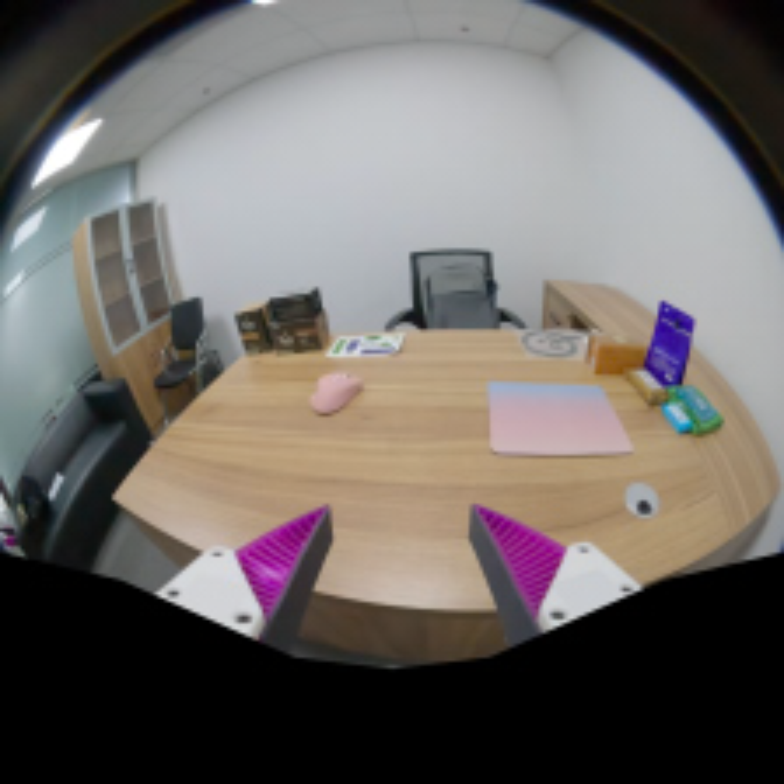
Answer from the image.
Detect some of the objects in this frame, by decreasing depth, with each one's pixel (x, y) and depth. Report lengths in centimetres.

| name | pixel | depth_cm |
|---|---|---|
| black office chair | [187, 316] | 210.9 |
| black office chair | [453, 288] | 138.4 |
| wooden cabinet | [558, 309] | 127.2 |
| black cardboard box | [253, 327] | 86.1 |
| black cardboard box | [302, 334] | 83.6 |
| black cardboard box | [302, 302] | 79.6 |
| pink computer mouse | [334, 390] | 60.4 |
| orange cardboard box | [610, 355] | 56.0 |
| pink blue mouse pad | [526, 418] | 49.8 |

